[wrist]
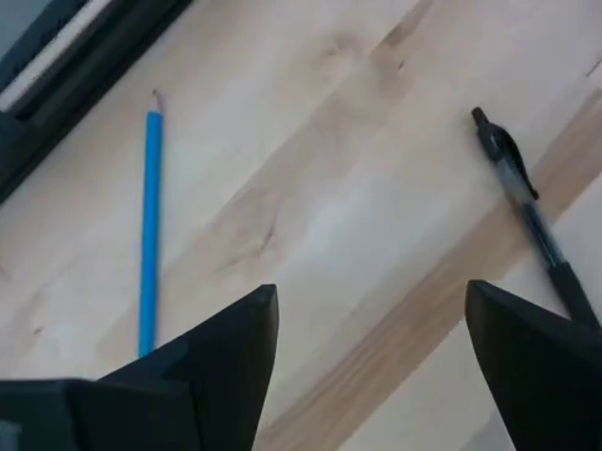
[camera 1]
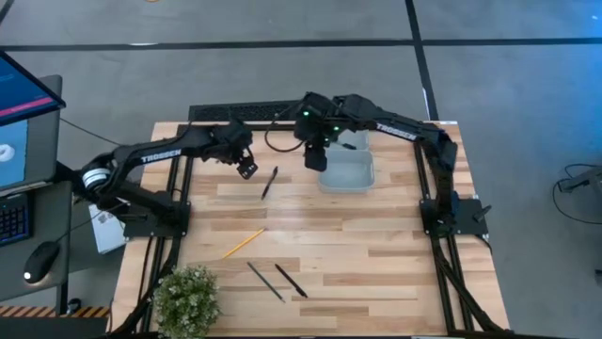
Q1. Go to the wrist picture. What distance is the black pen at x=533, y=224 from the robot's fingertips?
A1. 5.3 in.

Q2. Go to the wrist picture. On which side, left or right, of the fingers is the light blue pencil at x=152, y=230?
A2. Left.

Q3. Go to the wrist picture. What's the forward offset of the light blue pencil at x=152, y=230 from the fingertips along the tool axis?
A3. 4.2 in.

